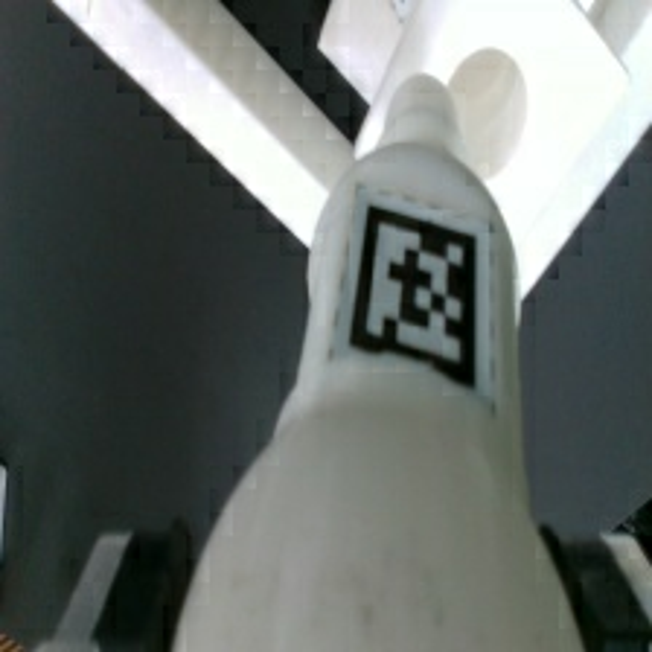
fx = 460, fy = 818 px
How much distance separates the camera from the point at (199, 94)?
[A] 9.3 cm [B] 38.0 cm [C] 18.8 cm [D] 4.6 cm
[C] 18.8 cm

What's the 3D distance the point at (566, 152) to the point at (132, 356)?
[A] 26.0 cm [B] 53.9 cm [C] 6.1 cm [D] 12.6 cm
[A] 26.0 cm

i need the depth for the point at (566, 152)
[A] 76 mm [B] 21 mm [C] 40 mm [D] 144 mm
[D] 144 mm

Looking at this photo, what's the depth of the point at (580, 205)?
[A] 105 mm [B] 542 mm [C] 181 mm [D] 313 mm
[C] 181 mm

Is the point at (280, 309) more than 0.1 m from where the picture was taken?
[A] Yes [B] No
[A] Yes

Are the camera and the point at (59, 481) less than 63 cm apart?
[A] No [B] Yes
[B] Yes

